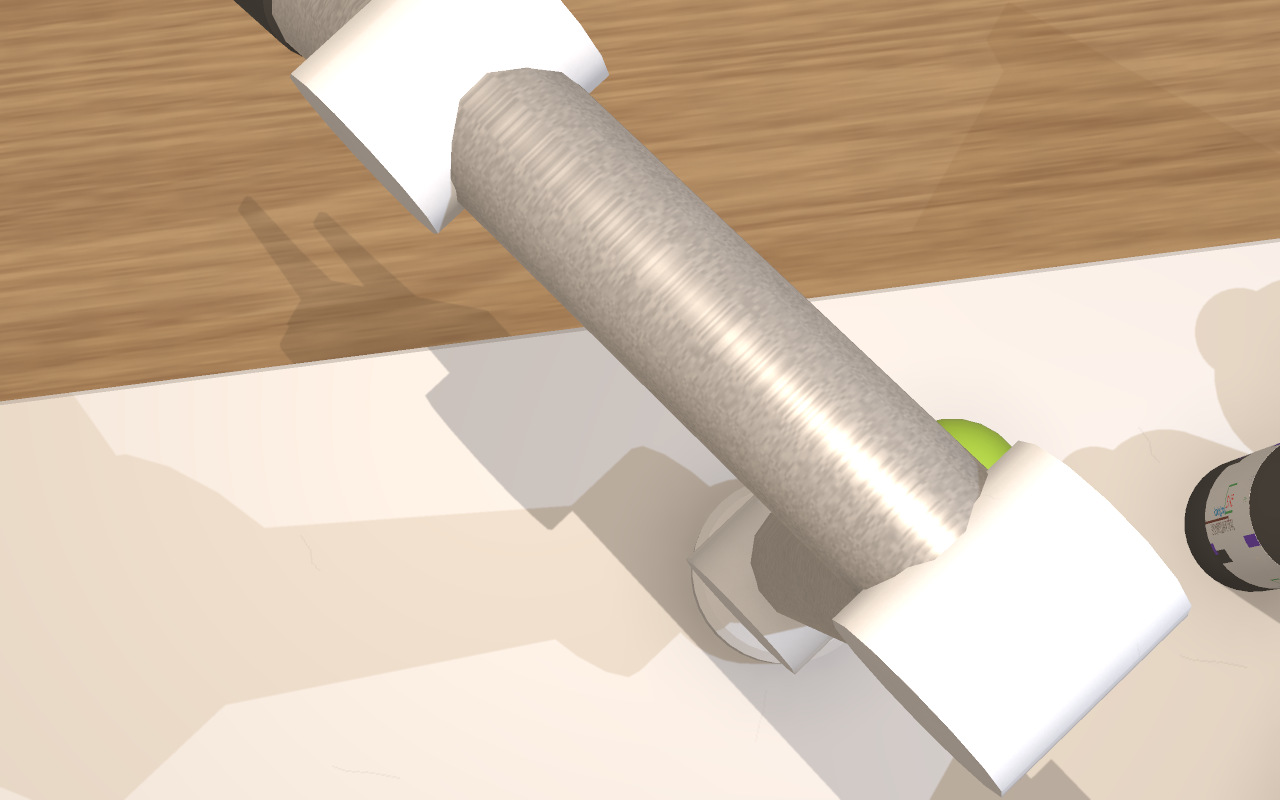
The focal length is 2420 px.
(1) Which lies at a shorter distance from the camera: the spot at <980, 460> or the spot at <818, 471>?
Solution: the spot at <818, 471>
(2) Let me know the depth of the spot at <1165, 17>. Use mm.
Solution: 1888 mm
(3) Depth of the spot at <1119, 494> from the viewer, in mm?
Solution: 1089 mm
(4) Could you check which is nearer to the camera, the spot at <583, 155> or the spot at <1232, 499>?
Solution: the spot at <583, 155>
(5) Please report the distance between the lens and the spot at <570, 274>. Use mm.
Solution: 651 mm
